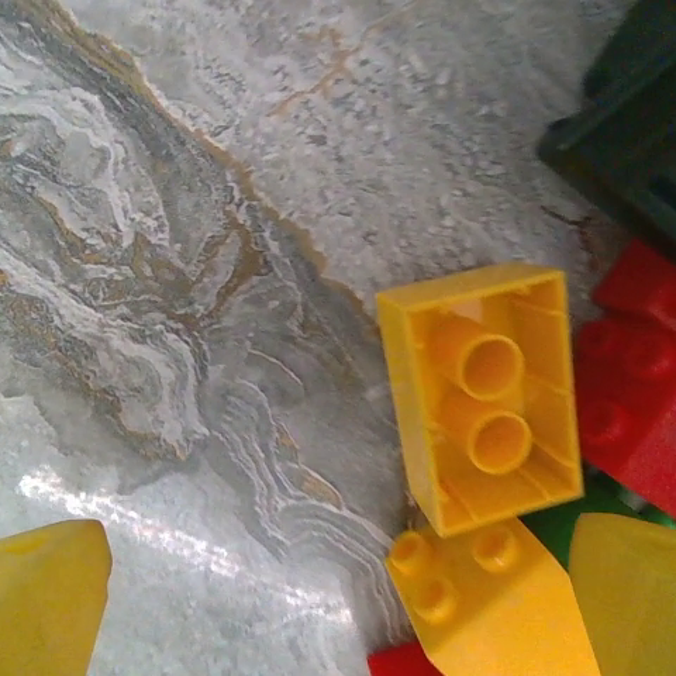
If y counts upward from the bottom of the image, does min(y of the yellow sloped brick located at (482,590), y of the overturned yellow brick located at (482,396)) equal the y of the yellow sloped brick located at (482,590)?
yes
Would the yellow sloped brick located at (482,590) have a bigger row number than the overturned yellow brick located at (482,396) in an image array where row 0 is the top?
yes
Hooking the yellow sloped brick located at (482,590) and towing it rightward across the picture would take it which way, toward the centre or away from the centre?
away from the centre
